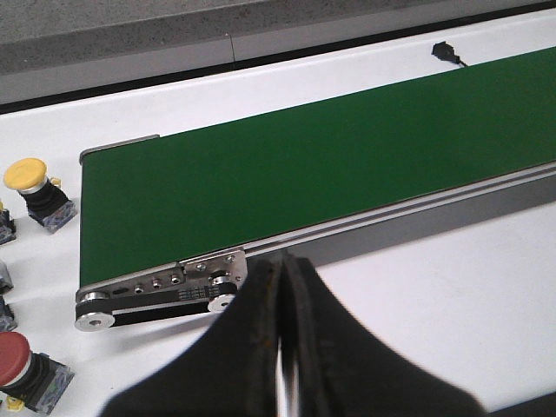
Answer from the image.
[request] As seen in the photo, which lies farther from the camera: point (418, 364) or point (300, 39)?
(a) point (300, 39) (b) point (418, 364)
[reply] (a)
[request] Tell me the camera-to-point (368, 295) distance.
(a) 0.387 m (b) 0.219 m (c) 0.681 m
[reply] (a)
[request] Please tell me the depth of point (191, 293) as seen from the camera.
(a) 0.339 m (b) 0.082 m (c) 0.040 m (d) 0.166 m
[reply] (a)
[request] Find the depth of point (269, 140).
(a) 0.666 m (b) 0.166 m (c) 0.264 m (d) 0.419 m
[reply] (d)
